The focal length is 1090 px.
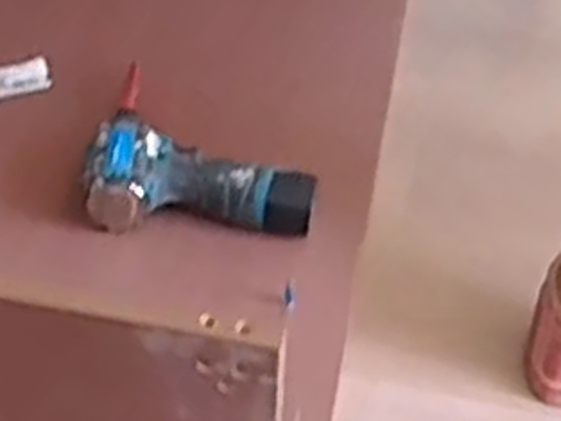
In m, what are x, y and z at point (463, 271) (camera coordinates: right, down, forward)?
(0.169, 0.055, 1.046)

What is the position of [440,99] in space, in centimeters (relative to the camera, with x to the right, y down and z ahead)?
(16.3, -11.6, 113.7)

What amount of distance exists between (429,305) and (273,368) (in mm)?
353

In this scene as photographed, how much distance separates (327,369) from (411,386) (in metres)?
0.119

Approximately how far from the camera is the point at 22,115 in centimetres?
109.5

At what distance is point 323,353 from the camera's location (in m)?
0.891

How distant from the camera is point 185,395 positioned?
0.727 meters

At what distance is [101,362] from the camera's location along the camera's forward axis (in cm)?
71.8

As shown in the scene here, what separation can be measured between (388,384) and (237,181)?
216 millimetres

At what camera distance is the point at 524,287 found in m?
1.044

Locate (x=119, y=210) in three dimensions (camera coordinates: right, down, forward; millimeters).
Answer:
(-143, 0, 963)

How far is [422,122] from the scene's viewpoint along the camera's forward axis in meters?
1.121

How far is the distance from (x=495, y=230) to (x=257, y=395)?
17.20 inches

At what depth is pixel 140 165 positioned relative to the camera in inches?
37.32

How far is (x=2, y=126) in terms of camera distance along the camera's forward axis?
1078 millimetres

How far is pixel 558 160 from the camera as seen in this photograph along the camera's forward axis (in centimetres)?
112.1

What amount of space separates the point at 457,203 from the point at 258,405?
0.429 metres

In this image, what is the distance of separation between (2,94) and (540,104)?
55.8 centimetres
